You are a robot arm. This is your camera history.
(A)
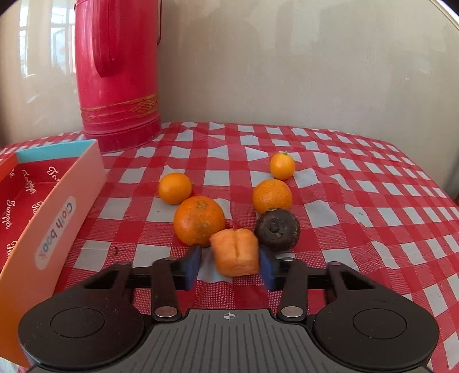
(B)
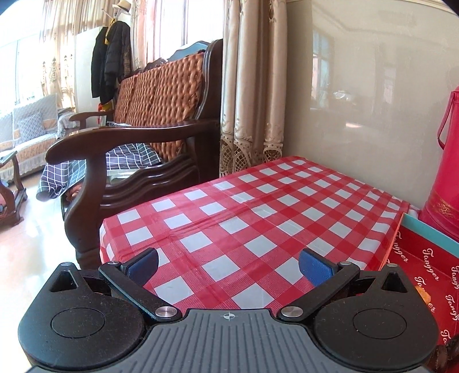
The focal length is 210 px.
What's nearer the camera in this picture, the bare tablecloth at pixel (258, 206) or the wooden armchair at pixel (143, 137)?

The bare tablecloth

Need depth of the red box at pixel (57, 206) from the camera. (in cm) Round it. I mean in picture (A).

Approximately 13 cm

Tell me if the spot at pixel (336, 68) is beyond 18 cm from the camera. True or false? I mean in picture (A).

True

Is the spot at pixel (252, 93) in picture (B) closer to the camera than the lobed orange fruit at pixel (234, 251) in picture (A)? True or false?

False

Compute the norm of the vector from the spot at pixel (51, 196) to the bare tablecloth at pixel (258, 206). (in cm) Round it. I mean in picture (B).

Approximately 76 cm

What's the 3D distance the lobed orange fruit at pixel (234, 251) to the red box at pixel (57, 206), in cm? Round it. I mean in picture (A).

Approximately 15 cm

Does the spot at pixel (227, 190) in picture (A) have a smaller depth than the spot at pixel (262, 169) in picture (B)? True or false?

True

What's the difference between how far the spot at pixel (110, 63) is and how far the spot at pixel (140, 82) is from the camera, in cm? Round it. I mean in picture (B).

Approximately 26 cm

